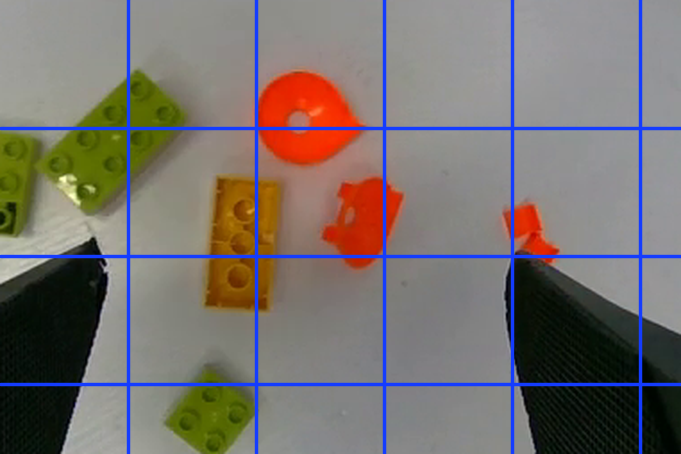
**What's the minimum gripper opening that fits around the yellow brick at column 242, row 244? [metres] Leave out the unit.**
0.031

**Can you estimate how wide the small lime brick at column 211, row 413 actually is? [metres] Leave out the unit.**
0.031

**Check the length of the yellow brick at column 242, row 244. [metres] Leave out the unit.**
0.064

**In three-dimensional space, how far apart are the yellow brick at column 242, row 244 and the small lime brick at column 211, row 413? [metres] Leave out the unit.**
0.081

